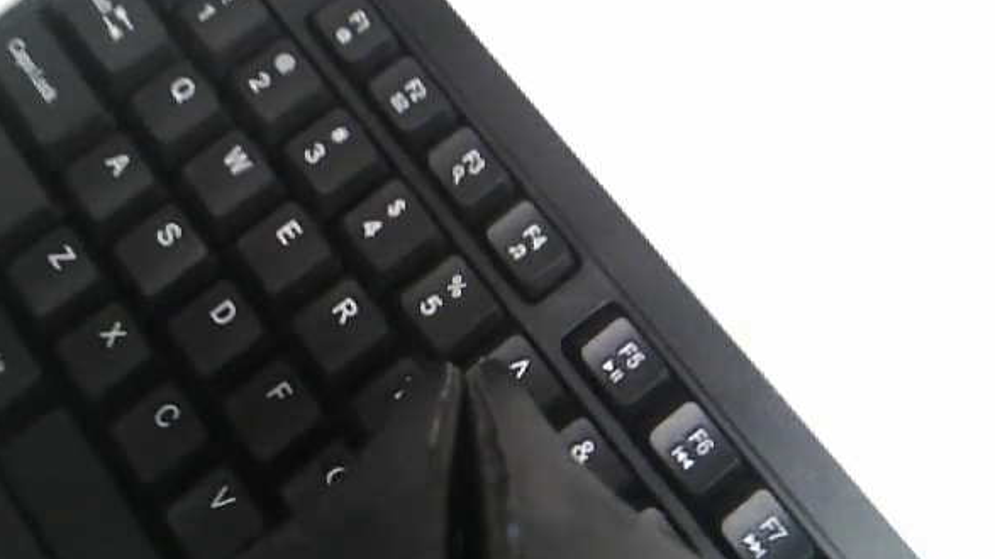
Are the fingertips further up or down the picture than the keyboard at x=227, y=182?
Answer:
Down
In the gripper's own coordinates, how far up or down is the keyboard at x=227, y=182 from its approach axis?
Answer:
Up: 2.4cm
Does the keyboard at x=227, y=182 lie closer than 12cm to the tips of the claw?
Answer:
Yes
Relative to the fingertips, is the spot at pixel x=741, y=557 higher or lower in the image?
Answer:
Lower
